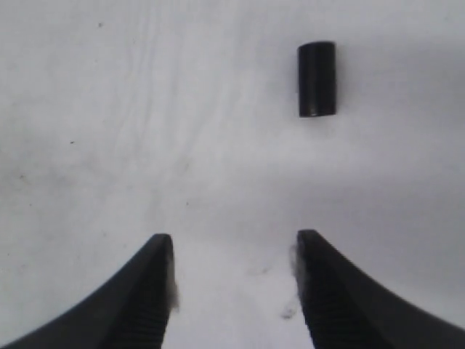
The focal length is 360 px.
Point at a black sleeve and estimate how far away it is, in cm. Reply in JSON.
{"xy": [317, 78], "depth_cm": 17.1}
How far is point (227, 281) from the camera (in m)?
0.198
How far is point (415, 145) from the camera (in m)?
0.185
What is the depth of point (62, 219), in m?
0.202
